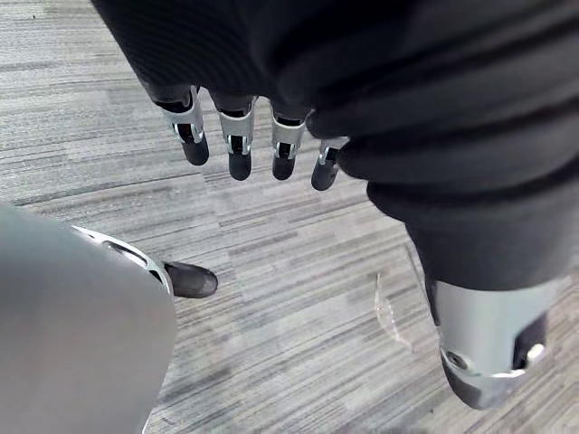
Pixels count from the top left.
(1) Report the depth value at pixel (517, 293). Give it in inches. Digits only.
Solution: 2.9
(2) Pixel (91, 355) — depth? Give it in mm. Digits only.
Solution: 136
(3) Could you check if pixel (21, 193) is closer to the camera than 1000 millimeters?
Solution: Yes
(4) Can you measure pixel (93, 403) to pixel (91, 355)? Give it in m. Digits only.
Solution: 0.026
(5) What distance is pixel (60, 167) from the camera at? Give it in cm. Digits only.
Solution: 52.8
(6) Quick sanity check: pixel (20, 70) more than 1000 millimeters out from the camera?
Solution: No
